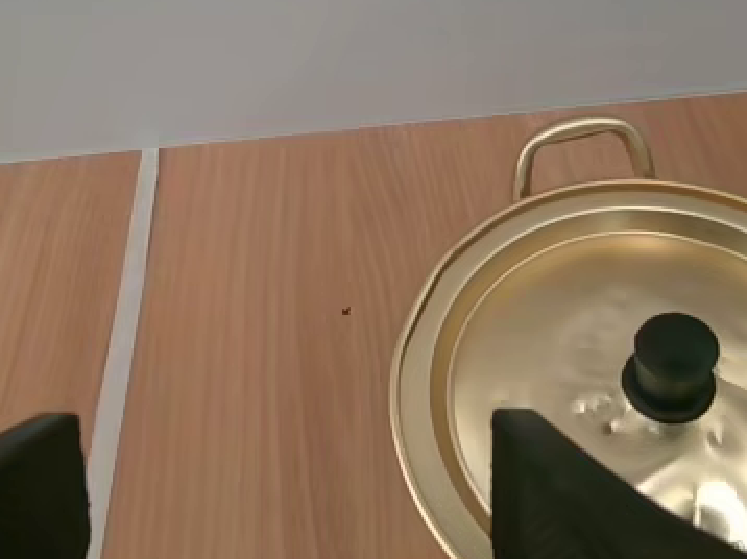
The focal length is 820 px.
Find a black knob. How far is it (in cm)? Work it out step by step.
Pixel: (677, 351)
Edge pixels: (664, 422), (676, 314)
Span in the image = √((676 − 664)² + (422 − 314)²) = 109 px
Real span ≈ 3.3 cm
Depth = focal length × real span ÷ span in the image = 820 × 3.3 ÷ 109 = 24.8 cm
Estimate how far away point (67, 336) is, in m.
0.375
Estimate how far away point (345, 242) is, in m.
0.391
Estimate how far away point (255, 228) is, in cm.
40.3
